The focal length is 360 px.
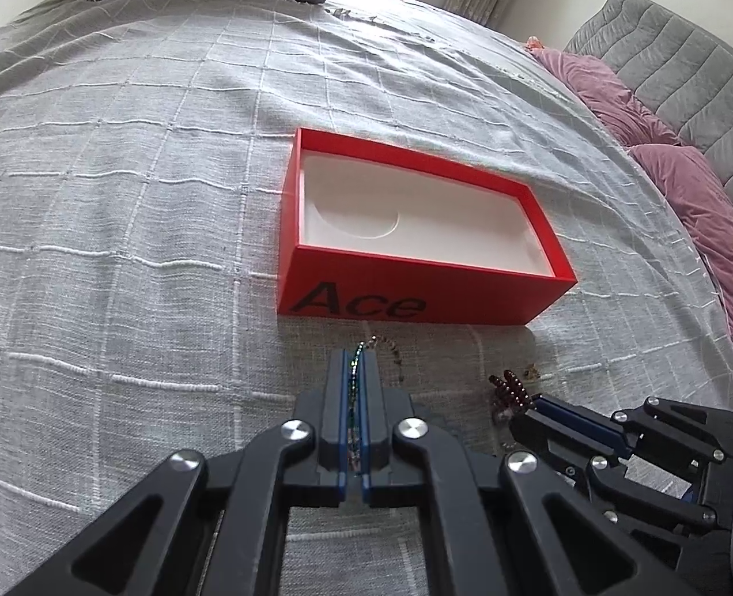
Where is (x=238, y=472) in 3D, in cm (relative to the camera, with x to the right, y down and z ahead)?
(-2.6, 3.7, 6.4)

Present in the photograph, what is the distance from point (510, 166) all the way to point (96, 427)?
41.1 cm

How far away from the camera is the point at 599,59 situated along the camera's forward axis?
105.5 centimetres

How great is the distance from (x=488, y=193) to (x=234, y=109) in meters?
0.23

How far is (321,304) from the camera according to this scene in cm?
17.9

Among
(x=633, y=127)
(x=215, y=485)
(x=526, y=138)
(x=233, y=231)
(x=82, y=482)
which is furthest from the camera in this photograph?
(x=633, y=127)

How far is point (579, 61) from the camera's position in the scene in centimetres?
101.5

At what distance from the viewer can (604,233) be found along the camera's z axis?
1.250ft

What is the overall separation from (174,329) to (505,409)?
185mm

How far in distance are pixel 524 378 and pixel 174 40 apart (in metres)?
0.53

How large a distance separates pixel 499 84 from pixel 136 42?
26.10 inches

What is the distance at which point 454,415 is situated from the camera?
186 mm

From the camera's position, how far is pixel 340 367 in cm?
11.0

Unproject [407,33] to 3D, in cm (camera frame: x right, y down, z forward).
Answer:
(9.3, -55.6, 59.6)

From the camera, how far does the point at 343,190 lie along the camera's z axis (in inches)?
7.60

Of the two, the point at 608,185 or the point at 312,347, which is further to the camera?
the point at 608,185

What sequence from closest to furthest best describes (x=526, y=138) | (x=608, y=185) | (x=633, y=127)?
(x=526, y=138) < (x=608, y=185) < (x=633, y=127)

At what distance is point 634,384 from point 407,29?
78.9cm

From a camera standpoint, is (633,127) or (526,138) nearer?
(526,138)

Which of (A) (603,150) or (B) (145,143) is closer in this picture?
(B) (145,143)

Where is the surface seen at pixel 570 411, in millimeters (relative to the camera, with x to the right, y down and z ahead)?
(95, 54, 139)

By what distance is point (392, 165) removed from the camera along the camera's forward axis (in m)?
0.22

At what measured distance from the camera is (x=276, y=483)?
63mm
